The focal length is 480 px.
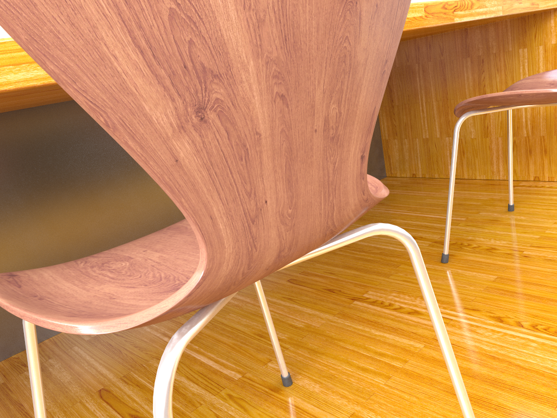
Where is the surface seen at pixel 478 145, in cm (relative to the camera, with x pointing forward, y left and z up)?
(180, -75, 24)

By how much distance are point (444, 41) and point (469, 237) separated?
825 mm

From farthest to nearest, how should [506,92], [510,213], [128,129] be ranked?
1. [510,213]
2. [506,92]
3. [128,129]

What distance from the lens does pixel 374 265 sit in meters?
1.27

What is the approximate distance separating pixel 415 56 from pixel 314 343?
4.36 feet

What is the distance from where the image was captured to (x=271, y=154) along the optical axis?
0.34 metres

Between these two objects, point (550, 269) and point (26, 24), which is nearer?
point (26, 24)

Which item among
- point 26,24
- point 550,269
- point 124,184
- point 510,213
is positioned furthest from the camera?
point 510,213

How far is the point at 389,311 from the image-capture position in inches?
40.6

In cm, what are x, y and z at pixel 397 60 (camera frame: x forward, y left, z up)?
(193, -48, 59)

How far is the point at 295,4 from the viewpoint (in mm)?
317

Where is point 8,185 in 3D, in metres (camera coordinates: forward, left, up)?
(1.13, 0.63, 0.05)

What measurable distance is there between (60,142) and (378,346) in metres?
0.89

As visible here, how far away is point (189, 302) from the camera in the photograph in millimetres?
329

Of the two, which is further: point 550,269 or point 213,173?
point 550,269

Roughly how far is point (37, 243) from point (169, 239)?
2.56 ft

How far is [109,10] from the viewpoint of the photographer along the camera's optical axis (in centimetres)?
24

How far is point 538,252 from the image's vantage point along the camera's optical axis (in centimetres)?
116

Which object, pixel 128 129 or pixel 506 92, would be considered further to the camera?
pixel 506 92

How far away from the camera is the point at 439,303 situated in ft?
3.36

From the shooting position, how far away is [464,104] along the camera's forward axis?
1086 mm

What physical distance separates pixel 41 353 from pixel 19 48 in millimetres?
893

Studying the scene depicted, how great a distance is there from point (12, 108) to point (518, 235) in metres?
1.25
